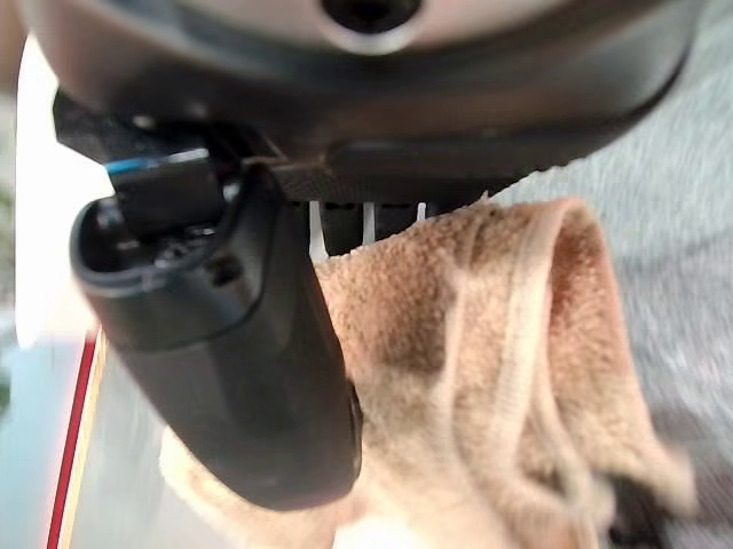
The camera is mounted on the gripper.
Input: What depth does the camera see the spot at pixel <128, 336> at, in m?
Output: ~0.071 metres
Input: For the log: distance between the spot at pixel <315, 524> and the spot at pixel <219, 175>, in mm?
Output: ~121 millimetres
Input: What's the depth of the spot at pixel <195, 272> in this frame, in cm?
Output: ~6.4 centimetres
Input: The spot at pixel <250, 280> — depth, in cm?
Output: ~7.0 centimetres
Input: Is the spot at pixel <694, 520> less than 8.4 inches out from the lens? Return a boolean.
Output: true
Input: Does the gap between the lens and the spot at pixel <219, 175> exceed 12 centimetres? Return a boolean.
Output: false
